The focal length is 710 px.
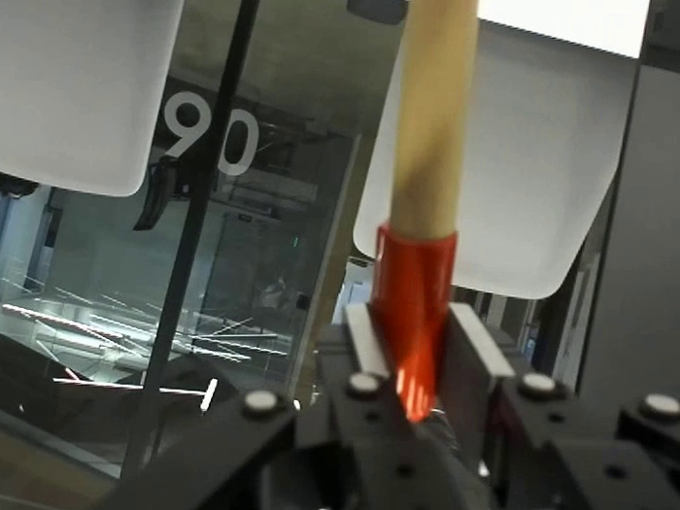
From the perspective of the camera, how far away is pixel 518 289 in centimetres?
148.0

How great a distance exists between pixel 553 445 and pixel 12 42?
1470 millimetres

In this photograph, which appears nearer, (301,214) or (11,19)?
(11,19)

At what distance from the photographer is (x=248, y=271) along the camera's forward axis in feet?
17.19

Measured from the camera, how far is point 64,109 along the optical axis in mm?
1360

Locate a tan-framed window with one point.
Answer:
(101, 241)

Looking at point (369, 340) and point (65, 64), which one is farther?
point (65, 64)

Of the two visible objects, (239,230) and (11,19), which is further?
(239,230)

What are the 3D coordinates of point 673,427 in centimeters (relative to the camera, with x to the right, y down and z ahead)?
(5.4, 2.8, 12.2)

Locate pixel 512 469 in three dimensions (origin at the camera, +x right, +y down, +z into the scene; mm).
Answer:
(31, 38, 130)

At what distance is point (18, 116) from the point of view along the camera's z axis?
136.3 cm

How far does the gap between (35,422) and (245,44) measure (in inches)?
139.01

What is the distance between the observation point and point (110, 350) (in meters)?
4.97

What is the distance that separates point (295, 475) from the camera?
118mm

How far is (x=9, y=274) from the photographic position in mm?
4759

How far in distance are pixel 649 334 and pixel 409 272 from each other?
37.6 centimetres

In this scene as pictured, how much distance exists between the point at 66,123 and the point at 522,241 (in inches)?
36.54

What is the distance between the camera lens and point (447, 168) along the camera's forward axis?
15.8 centimetres
